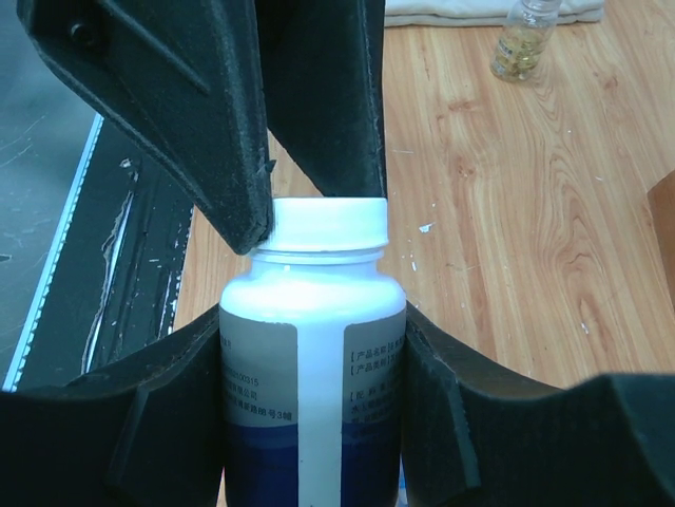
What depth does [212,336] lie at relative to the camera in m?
0.106

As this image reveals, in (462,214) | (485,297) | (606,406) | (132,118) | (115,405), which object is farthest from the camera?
(462,214)

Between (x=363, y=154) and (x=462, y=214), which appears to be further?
(x=462, y=214)

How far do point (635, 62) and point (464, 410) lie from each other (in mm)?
602

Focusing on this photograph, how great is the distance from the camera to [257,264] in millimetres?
100

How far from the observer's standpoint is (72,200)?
0.404 meters

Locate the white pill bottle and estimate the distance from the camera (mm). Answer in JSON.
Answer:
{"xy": [312, 423], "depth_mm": 91}

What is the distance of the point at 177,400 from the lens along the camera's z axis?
0.275 feet

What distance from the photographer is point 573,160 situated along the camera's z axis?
1.393 ft

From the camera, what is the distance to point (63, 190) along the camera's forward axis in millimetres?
409

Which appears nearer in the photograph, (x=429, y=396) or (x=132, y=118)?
(x=429, y=396)

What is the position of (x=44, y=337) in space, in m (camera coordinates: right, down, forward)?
(-0.245, 0.073, 0.343)

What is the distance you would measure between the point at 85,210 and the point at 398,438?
40.1 centimetres

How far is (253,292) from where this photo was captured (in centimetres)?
9.5

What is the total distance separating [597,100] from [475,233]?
0.239 m

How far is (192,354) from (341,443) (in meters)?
0.039

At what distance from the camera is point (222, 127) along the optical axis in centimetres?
9.4

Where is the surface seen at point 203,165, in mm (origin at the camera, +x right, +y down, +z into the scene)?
(-32, -21, 101)
